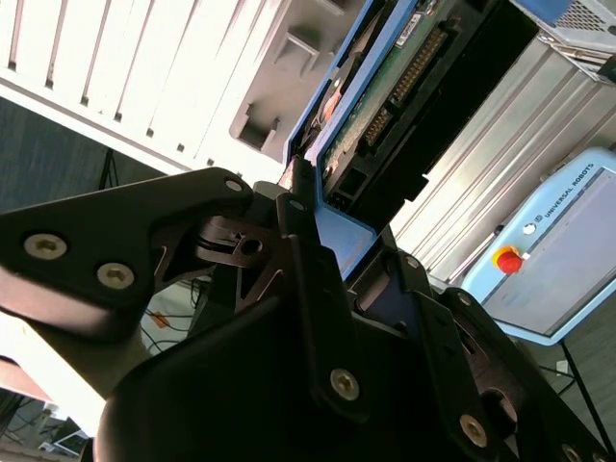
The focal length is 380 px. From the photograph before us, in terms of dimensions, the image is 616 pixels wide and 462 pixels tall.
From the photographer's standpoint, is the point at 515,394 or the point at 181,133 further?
the point at 181,133

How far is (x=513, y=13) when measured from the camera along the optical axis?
0.102 m

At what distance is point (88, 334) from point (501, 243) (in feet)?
1.746

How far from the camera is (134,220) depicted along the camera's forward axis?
8.1cm

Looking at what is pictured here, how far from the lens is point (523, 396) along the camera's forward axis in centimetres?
9.4

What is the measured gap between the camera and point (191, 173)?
0.105 m

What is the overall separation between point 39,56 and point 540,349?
7.199 feet

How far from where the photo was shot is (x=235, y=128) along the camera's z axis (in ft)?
1.474

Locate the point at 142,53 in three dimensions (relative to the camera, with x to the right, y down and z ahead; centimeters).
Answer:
(-18.1, -19.4, 41.8)

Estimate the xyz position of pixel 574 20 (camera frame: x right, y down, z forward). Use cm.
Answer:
(21.5, -16.7, 30.3)

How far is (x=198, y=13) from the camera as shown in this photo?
0.397 m

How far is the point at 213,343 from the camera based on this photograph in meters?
0.068

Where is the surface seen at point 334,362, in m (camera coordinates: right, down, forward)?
(0.005, 0.024, 0.069)

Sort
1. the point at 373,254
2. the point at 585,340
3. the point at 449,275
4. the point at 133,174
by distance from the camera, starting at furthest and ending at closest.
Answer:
the point at 585,340 → the point at 133,174 → the point at 449,275 → the point at 373,254

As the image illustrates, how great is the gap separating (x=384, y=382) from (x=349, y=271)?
0.065 metres

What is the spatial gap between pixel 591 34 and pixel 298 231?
35.0cm

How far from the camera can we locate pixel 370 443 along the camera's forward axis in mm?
65

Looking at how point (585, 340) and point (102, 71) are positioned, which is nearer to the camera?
point (102, 71)

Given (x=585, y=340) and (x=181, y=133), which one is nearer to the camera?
(x=181, y=133)

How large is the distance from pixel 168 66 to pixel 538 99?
43.1cm

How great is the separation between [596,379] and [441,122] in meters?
2.500

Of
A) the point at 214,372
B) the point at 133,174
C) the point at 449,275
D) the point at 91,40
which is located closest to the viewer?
the point at 214,372

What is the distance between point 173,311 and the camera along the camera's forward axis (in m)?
1.556
